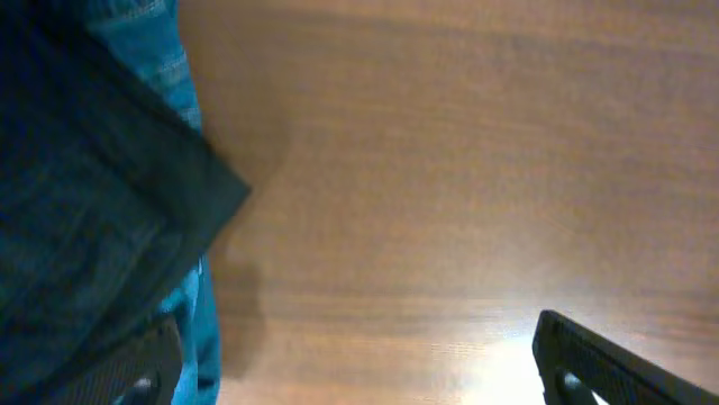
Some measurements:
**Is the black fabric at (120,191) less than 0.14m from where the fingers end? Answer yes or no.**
No.

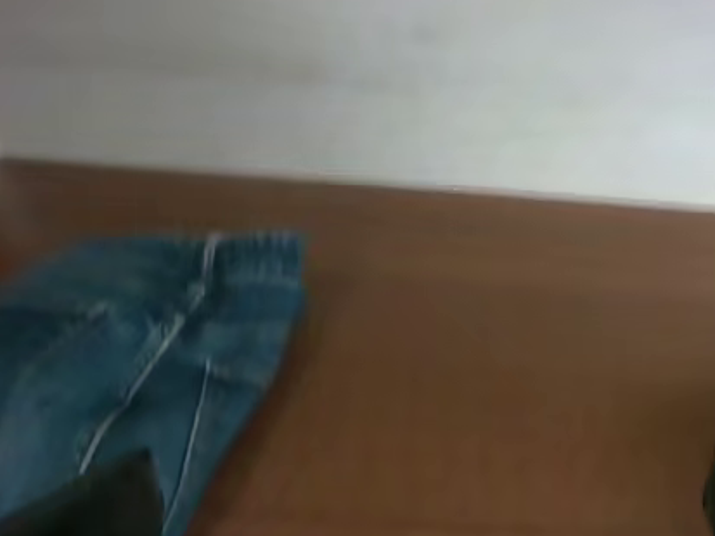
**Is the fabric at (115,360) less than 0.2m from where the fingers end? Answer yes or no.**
No.

